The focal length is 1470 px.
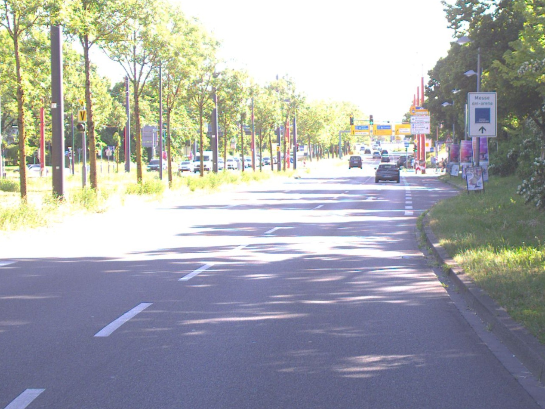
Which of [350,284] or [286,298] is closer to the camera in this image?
[286,298]

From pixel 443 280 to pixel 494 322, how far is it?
473 cm

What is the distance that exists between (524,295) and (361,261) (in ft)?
25.1

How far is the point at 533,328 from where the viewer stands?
1240cm

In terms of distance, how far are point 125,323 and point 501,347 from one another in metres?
3.64

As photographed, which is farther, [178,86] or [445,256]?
[178,86]

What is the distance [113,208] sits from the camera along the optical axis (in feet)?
127

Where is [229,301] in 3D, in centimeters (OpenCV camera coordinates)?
(-48, 106, 1619)

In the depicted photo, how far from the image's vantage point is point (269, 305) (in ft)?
51.3

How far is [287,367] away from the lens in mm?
11167

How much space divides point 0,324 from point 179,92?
48.4 metres

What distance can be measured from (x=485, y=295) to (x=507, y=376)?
4.87 metres

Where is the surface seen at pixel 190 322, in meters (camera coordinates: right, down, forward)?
(-0.78, 1.11, 14.06)

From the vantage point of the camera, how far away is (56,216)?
31.1m

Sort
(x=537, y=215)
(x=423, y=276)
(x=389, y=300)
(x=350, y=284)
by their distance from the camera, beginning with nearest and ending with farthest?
(x=389, y=300) < (x=350, y=284) < (x=423, y=276) < (x=537, y=215)

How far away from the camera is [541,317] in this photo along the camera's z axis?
12.9 metres

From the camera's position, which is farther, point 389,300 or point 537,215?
point 537,215

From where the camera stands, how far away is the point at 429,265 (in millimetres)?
21365

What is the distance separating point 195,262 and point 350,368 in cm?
1128

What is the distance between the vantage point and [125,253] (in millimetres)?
23957

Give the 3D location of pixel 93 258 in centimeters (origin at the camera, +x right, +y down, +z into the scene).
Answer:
(-276, 83, 2278)

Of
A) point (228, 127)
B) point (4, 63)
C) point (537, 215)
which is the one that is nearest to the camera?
point (537, 215)

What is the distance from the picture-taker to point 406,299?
16338 mm
